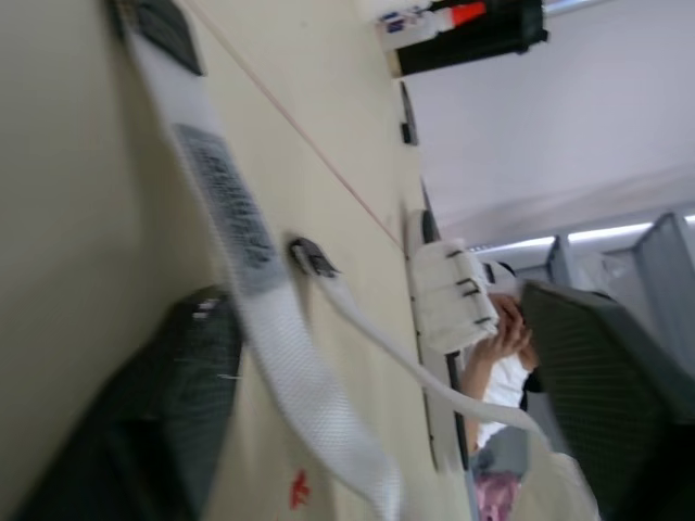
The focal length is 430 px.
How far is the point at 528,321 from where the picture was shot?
0.10 m

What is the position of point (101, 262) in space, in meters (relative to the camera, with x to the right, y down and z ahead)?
(-0.039, 0.000, 0.067)

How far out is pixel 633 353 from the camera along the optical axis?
0.211ft

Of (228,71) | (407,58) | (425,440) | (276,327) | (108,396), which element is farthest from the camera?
(407,58)

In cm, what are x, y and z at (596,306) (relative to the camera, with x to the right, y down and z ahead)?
(4.4, 0.8, 7.5)

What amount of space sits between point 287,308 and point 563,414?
61mm

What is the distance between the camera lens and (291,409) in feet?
0.28

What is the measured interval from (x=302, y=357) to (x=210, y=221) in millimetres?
35

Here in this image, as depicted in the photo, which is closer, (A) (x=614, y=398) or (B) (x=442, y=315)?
(A) (x=614, y=398)

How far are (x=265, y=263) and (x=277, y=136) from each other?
71 millimetres

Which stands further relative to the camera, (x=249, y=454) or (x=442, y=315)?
(x=442, y=315)

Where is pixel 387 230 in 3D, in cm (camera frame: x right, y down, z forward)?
(2.9, -2.4, 32.1)

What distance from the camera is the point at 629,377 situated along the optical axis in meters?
0.06

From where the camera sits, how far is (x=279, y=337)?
0.291 ft

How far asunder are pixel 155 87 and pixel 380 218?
0.761 ft

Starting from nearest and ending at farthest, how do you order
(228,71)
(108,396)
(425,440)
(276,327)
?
(108,396)
(276,327)
(228,71)
(425,440)

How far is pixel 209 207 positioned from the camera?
81 mm

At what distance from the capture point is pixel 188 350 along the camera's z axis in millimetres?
68

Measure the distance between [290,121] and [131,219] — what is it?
97 millimetres

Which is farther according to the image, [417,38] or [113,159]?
[417,38]

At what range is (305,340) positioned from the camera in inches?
3.76

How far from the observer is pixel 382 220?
0.31m
